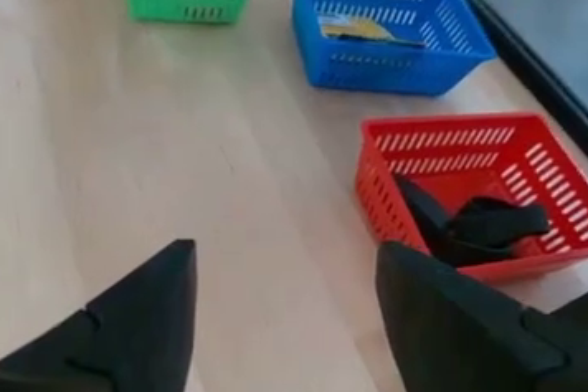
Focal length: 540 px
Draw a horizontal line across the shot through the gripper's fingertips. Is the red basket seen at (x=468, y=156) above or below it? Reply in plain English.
The red basket seen at (x=468, y=156) appears above the gripper's fingertips in the shot.
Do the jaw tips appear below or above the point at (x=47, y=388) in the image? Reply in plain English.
In the image, the jaw tips are above the point at (x=47, y=388).
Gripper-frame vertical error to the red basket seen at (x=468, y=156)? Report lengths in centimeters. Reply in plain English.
The up/down move of the end effector in its own frame that lines it up with the red basket seen at (x=468, y=156) is 7.5 cm down.
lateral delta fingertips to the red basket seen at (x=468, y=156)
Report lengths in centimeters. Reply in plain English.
The lateral shift required before the jaws line up with the red basket seen at (x=468, y=156) is 15.7 cm right.
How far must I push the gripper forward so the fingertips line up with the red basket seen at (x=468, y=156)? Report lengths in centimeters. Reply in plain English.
Along the gripper's pointing direction, the red basket seen at (x=468, y=156) lies ahead of the fingertips by 28.5 cm.
